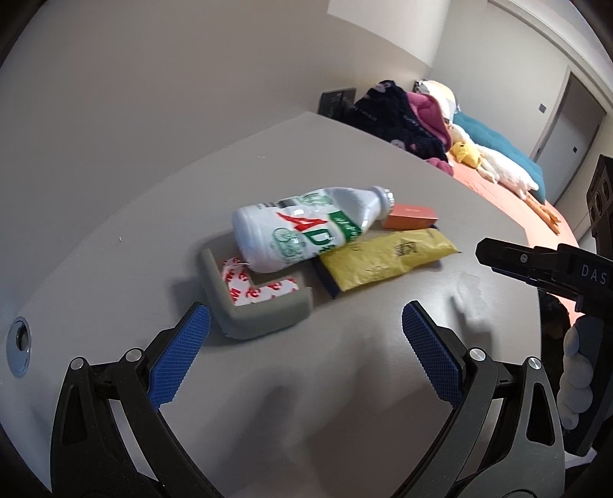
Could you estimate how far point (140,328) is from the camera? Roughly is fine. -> 5 inches.
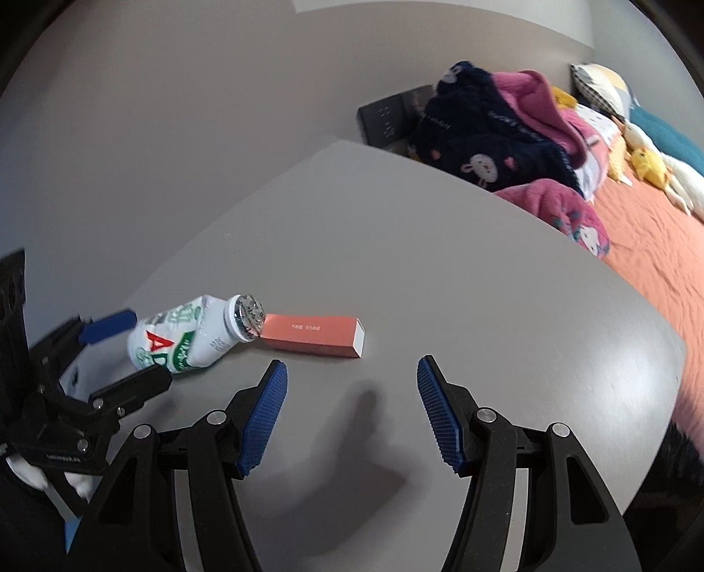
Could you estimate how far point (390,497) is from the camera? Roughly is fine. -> 4 inches.
